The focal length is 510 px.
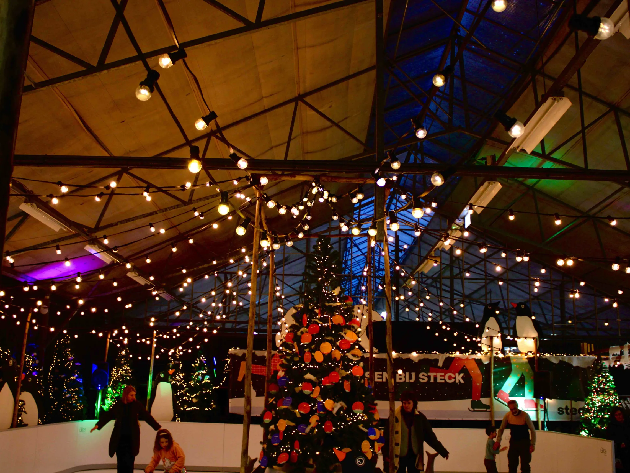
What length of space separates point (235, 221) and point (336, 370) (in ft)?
25.3

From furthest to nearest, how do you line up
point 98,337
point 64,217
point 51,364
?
point 98,337 > point 51,364 > point 64,217

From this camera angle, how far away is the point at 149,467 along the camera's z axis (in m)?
5.50

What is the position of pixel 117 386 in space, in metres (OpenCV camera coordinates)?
(-5.72, 4.33, 14.94)

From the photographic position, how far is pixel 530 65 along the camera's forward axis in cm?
986

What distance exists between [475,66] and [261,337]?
12.0 meters

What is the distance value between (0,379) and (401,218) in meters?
14.6

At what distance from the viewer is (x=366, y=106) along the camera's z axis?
1122 centimetres

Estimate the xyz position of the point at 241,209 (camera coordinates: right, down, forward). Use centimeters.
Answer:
(-165, -60, 1163)

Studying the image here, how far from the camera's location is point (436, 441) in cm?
569

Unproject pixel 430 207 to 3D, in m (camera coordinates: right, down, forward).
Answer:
(1.80, -0.45, 8.00)

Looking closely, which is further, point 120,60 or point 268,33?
point 268,33

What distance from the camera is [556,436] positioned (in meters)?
9.03

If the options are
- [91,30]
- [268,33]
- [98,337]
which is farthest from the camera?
[98,337]

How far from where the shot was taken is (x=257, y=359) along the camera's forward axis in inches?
481

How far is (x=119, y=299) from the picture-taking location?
15802mm

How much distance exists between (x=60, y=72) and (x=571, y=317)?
1798 cm

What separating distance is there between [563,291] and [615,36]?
484 inches

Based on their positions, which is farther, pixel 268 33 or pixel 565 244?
pixel 565 244

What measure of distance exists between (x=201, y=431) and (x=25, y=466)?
114 inches

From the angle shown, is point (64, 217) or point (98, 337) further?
point (98, 337)

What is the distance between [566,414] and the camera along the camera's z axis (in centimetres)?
1187

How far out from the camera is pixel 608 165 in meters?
10.2
